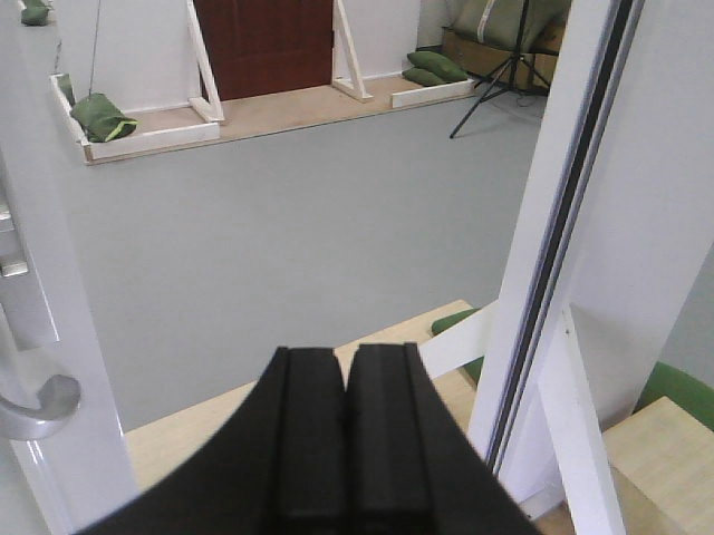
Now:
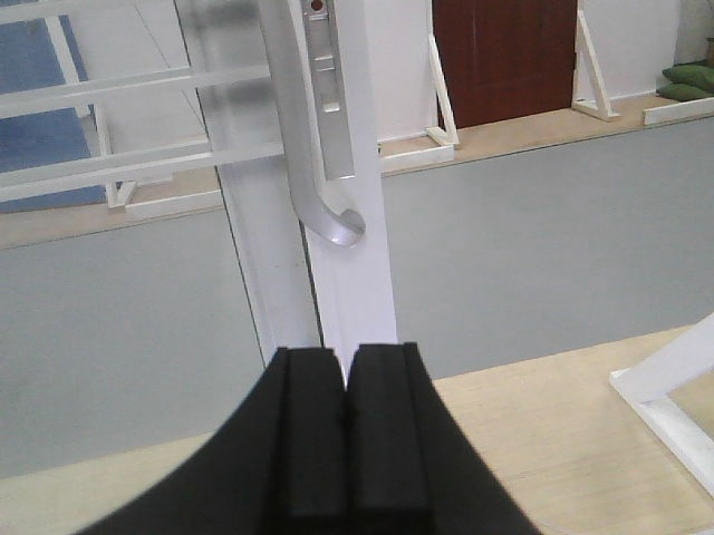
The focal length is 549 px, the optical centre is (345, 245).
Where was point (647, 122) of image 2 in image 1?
[394, 105]
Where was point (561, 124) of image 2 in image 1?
[322, 102]
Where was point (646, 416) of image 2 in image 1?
hidden
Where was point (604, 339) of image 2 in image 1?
[359, 331]
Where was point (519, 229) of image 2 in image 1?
[285, 218]
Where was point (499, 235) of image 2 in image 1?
[266, 226]
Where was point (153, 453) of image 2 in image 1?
out of view
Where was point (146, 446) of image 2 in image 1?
out of view
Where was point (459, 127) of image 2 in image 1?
[224, 100]
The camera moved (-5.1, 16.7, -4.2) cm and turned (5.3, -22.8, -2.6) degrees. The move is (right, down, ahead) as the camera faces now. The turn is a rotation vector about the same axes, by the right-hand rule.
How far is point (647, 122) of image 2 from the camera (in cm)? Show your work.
In image 1: (394, 105)
Lens distortion: small
Corrected for the turn = (394, 105) rotated by (-5.3, 22.8, 2.6) degrees = (638, 152)
Shift in y = 152 - 122 = 30 px
Pixels from centre = 152 - 245 = -93 px
Depth = (focal length × move down - pixels from centre × move ahead) / shift = (549 × 16.7 - (-93) × (-4.2)) / 30 = (9168.3 - 390.6) / 30 = 8777.7 / 30 = 292.6 cm
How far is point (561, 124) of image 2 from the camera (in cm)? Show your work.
In image 1: (322, 102)
Lens distortion: small
Corrected for the turn = (322, 102) rotated by (-5.3, 22.8, 2.6) degrees = (553, 152)
Shift in y = 152 - 124 = 28 px
Pixels from centre = 152 - 245 = -93 px
Depth = (focal length × move down - pixels from centre × move ahead) / shift = (549 × 16.7 - (-93) × (-4.2)) / 28 = (9168.3 - 390.6) / 28 = 8777.7 / 28 = 313.5 cm
